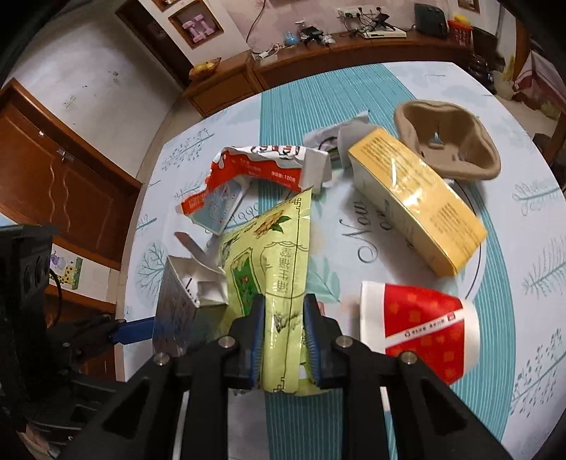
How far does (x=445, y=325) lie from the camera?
8.9 centimetres

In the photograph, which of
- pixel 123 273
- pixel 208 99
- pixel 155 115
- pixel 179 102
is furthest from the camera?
pixel 179 102

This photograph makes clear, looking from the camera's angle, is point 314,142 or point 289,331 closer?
point 289,331

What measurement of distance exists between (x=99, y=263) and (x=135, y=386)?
1.864m

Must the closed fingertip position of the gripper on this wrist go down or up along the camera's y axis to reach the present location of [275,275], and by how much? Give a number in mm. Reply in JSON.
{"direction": "up", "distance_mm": 20}

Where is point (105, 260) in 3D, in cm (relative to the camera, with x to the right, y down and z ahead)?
(-144.8, 13.9, 131.9)

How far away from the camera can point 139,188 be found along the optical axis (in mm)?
1743

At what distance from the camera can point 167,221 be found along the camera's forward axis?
0.278m

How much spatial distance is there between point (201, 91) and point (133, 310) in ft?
4.590

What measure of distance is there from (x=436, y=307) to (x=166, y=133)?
276.4 cm

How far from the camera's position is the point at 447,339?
8.6cm

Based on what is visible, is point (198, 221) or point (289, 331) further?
point (198, 221)

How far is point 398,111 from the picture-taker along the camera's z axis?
6.09 inches

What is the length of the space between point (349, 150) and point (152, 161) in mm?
2424

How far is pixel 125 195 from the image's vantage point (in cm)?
170.2

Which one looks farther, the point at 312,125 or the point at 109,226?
the point at 109,226

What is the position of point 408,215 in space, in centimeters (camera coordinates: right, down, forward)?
(7.9, -1.8, 12.0)

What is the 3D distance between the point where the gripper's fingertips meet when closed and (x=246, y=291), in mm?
25

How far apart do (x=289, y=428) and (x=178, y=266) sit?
0.158 metres

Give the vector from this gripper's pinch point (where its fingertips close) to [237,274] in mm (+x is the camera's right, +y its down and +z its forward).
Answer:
(-30, -17, 5)

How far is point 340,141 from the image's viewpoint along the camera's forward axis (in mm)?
163

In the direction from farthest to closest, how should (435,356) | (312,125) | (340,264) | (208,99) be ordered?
(208,99) > (312,125) > (340,264) > (435,356)

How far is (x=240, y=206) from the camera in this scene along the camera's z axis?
0.234 meters

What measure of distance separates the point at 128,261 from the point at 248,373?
1831 mm

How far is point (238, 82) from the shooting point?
105.7 cm

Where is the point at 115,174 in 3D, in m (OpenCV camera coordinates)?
(-1.565, -0.641, 1.493)

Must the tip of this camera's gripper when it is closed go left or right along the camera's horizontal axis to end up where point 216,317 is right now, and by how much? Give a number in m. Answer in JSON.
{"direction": "left", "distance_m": 0.042}
